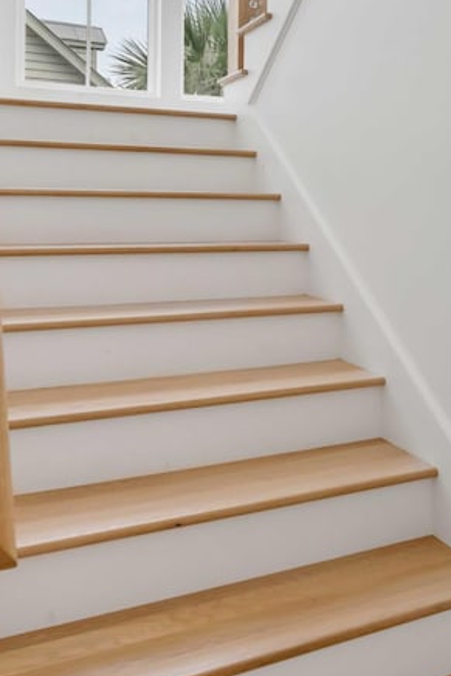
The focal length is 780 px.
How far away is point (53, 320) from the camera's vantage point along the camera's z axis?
1968 millimetres

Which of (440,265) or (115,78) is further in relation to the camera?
(115,78)

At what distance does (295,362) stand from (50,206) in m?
0.87

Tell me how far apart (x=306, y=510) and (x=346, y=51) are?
4.27ft

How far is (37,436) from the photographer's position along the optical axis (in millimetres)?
1772

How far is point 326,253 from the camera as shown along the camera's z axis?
238 cm

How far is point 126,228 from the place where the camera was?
99.4 inches

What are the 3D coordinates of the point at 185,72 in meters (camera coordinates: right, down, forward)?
(-0.23, -1.45, 4.16)

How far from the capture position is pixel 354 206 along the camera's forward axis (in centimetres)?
223

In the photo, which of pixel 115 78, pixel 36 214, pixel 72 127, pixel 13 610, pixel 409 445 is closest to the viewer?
pixel 13 610

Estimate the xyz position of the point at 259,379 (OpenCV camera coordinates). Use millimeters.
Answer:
(92, 98, 2076)

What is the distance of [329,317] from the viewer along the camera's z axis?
231 cm

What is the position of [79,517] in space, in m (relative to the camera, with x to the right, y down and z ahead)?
(-0.27, 0.33, 1.66)

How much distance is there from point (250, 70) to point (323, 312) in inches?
45.8

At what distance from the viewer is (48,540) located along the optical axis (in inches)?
61.4

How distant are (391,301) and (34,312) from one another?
0.94m

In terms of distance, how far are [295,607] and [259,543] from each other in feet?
0.53

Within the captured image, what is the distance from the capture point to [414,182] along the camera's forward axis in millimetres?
1911

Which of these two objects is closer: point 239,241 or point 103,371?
point 103,371

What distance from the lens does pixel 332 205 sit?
2360 mm

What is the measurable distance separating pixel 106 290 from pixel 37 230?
33 centimetres

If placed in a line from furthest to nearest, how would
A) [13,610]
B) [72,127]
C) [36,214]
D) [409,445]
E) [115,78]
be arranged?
[115,78] > [72,127] > [36,214] > [409,445] > [13,610]

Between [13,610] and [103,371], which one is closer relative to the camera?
[13,610]
